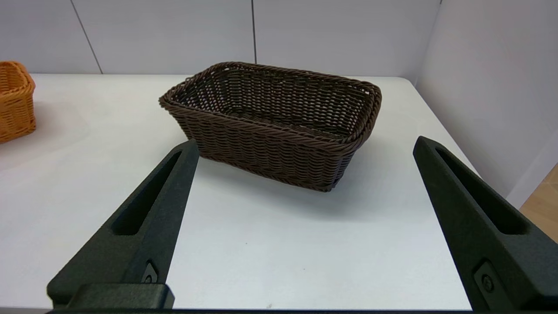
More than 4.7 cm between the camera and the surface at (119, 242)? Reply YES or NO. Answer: YES.
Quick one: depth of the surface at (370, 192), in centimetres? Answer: Maybe 37.7 cm.
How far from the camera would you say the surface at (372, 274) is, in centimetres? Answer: Roughly 28.8 cm.
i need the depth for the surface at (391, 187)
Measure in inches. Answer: Roughly 15.1 in.
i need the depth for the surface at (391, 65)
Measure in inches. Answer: It's roughly 25.4 in from the lens.
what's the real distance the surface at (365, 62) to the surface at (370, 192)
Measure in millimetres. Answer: It's about 387 mm.
